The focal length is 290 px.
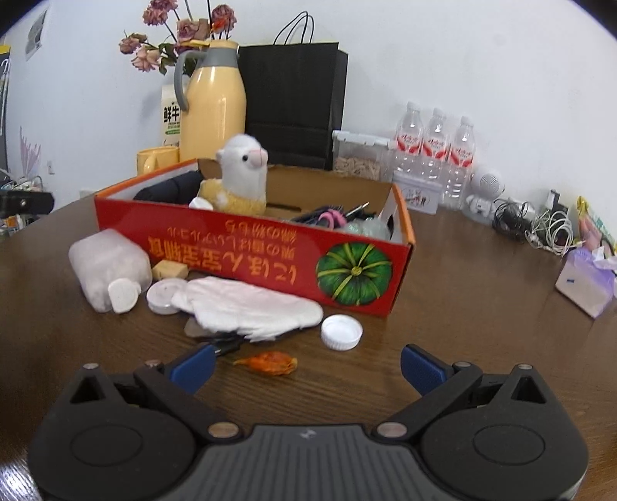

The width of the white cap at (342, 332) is 32 mm.
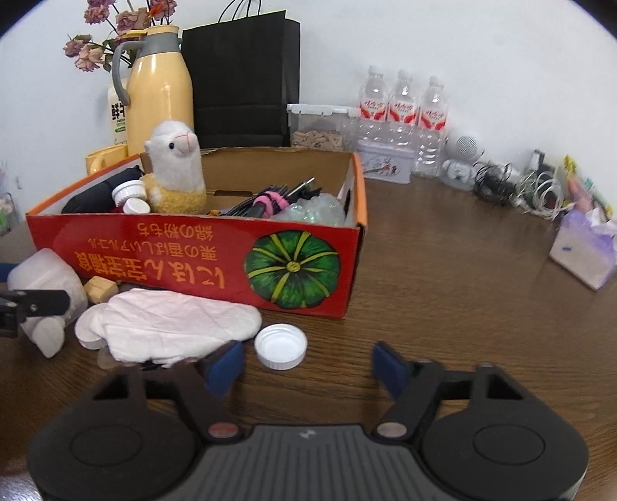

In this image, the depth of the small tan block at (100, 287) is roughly 188 mm.
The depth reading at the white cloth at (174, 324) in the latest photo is 157 mm.
